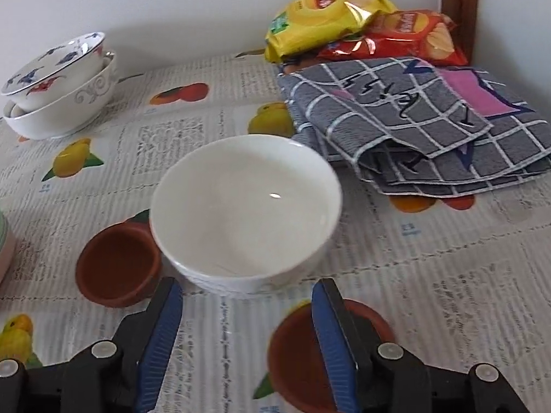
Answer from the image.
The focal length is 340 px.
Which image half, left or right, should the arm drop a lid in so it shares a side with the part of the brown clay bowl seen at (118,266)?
Left.

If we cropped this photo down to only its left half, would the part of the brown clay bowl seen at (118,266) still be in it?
Yes.

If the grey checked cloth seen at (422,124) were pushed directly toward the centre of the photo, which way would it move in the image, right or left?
Left.

